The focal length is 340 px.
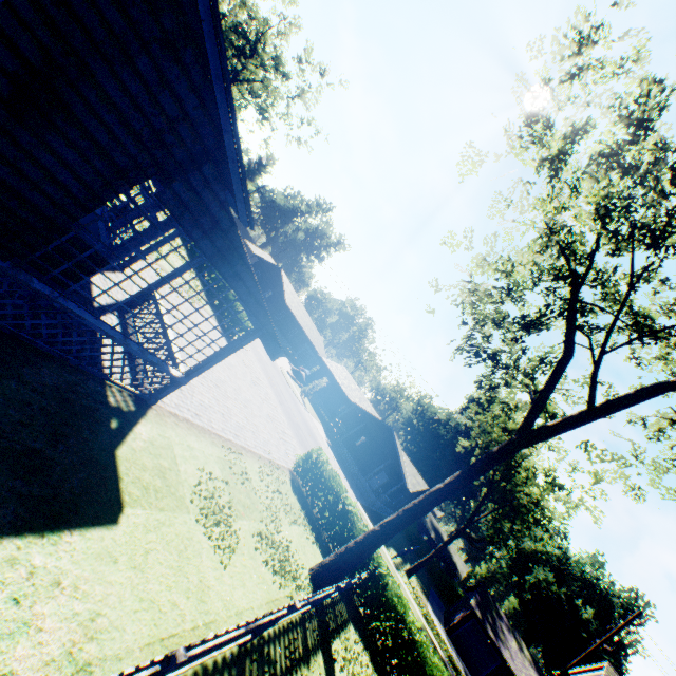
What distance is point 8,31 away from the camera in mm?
3627

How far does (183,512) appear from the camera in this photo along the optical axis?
7211 mm

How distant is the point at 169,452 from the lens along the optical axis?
8.07 metres

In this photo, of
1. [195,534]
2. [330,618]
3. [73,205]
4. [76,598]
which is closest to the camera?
[76,598]

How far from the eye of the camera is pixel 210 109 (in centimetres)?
499

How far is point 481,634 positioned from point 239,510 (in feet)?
117

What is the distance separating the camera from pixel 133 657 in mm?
4496

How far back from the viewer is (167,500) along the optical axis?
699 cm

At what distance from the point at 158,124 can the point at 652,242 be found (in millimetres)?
13080

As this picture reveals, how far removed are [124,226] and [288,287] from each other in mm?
45735

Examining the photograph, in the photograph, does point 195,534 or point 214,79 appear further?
point 195,534

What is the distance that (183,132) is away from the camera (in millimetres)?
5016

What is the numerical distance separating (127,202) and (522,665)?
45.2 m

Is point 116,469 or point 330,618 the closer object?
point 116,469

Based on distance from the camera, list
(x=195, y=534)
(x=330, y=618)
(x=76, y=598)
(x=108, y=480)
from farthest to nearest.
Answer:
(x=330, y=618) → (x=195, y=534) → (x=108, y=480) → (x=76, y=598)

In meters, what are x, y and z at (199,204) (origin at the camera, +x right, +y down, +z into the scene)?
(-2.19, -2.11, 5.34)

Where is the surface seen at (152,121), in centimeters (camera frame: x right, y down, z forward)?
(-261, -304, 475)

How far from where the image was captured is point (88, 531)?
4.97 m

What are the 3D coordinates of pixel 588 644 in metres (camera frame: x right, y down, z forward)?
(38.99, 47.69, 52.53)

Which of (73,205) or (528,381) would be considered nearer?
(73,205)

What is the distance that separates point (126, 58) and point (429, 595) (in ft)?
158

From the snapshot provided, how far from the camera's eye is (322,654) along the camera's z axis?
9000mm

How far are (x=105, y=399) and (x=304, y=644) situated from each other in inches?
303
